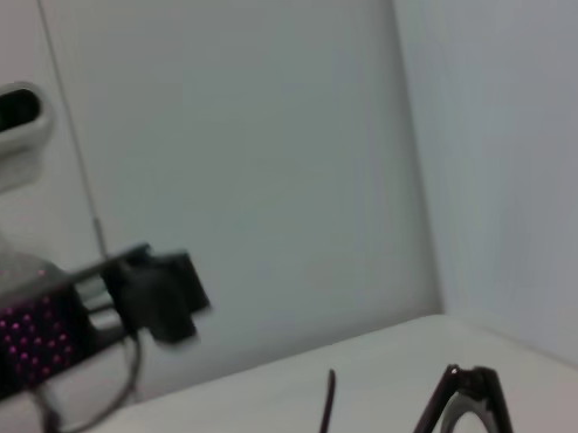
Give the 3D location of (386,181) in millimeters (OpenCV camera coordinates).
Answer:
(105, -37, 767)

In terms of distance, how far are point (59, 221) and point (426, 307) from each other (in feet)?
1.346

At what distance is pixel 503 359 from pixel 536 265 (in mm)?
92

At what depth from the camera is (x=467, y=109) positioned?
682mm

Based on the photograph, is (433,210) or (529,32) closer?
(529,32)

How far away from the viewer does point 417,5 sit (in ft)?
2.340

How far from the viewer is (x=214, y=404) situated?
0.681m

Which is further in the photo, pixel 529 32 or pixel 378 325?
pixel 378 325

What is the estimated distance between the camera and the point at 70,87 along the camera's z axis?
25.80 inches

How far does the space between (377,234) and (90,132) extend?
32.0 centimetres

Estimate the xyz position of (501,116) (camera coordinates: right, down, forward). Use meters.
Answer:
(0.188, -0.089, 0.637)

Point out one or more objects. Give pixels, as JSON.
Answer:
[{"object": "glasses", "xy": [467, 430]}]

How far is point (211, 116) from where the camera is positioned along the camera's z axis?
697mm

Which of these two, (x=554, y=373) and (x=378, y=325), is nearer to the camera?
(x=554, y=373)

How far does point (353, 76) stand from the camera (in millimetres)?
737

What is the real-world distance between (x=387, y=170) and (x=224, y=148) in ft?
0.599

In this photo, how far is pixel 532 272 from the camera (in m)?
0.651

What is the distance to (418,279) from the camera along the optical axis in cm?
79.9
